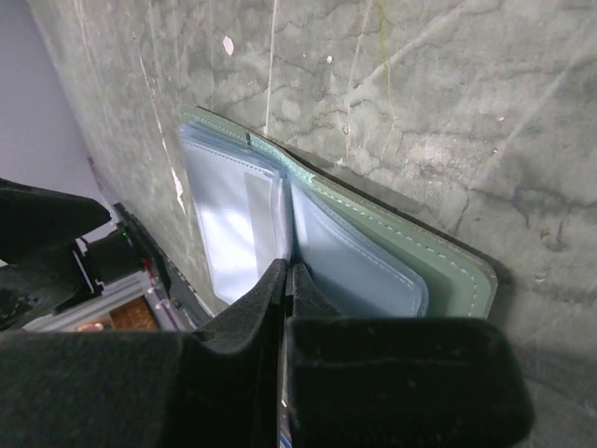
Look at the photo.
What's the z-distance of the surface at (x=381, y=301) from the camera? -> approx. 108 mm
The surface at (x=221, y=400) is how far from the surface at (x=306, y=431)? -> approx. 24 mm
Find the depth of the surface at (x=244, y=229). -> approx. 165 mm
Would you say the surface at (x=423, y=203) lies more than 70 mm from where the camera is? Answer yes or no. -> yes
